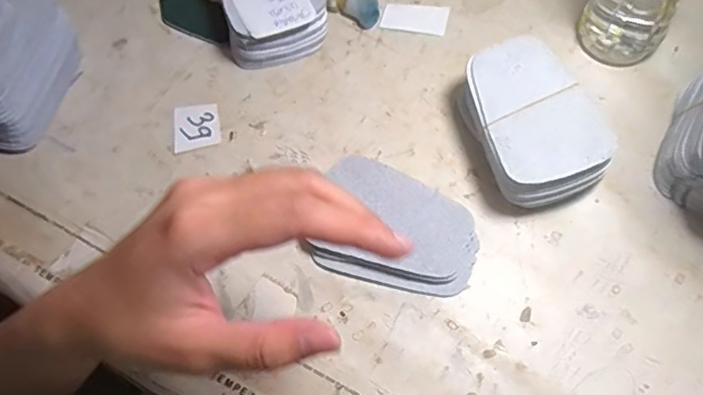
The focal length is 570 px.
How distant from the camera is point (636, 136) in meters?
0.404

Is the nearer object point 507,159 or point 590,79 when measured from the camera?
point 507,159

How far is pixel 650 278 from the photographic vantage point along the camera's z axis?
0.357 m

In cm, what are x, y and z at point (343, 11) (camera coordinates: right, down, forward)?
(-0.6, -14.8, 45.2)

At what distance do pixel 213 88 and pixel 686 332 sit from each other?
0.359m

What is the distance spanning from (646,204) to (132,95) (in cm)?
37.6

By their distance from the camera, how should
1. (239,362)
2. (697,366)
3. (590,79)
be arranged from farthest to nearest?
(590,79) > (697,366) > (239,362)

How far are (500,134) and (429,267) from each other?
9.5 cm

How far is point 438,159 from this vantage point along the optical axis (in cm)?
39.8

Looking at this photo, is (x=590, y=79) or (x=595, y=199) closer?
(x=595, y=199)

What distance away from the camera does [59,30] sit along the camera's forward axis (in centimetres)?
40.6

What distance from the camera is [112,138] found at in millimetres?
414

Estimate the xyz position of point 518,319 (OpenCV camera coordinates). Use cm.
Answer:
(10.4, 7.6, 35.1)

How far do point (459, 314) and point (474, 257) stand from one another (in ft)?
0.127

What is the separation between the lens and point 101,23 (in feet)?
1.494

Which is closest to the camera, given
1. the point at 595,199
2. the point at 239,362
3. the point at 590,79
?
the point at 239,362

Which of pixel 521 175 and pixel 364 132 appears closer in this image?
pixel 521 175

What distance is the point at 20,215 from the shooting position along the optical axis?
0.395 meters

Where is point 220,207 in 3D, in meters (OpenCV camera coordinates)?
(-0.048, 0.004, 0.207)

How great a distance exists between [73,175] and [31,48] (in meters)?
0.090

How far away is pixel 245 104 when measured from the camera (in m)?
0.424

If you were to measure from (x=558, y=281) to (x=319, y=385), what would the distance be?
6.44 inches

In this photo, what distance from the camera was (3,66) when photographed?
14.29 inches
